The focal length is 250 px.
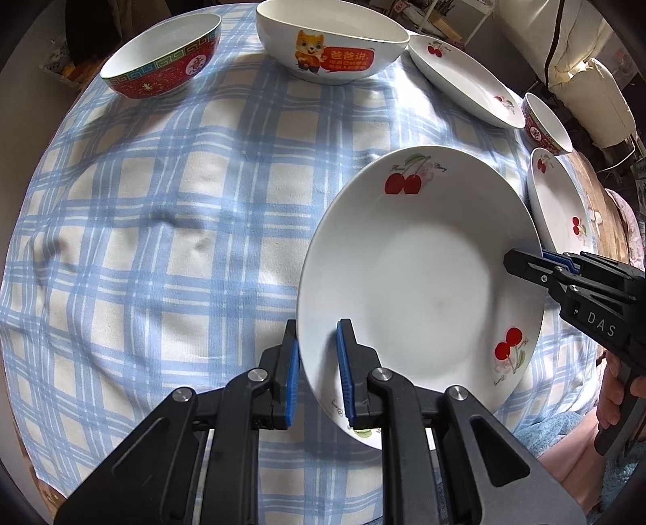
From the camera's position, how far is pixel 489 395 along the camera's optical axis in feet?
0.42

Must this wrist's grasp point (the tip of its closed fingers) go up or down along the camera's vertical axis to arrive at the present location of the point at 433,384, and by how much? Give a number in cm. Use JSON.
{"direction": "down", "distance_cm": 4.4}

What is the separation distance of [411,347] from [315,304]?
72 mm

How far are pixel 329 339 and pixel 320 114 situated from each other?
0.519 feet

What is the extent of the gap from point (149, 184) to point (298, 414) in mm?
174

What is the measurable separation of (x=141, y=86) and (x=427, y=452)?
9.72 inches

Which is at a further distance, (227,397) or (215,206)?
(215,206)

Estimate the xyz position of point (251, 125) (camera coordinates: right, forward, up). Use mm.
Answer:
(-48, 150, 96)

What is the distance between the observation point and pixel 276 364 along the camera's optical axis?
0.282ft

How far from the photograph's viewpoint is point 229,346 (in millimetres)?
130

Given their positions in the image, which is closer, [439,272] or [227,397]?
[227,397]

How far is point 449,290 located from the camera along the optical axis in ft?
0.48

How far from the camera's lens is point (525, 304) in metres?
0.14

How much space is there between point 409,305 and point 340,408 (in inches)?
2.83

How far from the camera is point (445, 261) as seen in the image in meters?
0.15

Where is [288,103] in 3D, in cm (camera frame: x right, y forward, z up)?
(-2.4, 16.1, 12.2)

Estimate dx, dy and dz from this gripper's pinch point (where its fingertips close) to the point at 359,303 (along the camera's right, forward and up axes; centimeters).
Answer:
(2.2, 0.3, 1.3)

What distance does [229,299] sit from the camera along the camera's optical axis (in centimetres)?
13.5

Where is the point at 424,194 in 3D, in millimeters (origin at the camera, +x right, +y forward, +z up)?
(65, 141, 43)

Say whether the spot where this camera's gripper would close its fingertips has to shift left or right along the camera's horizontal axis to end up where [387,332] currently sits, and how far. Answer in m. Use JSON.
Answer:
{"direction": "right", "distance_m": 0.040}

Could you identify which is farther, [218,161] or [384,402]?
[218,161]

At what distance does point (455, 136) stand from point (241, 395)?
0.26 meters

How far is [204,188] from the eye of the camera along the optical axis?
0.446 ft

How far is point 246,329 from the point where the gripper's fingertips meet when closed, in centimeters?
4.1

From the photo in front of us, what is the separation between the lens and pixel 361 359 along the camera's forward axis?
89mm

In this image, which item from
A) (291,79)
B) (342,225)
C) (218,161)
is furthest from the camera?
(291,79)

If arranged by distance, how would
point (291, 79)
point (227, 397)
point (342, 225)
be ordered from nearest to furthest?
1. point (227, 397)
2. point (342, 225)
3. point (291, 79)
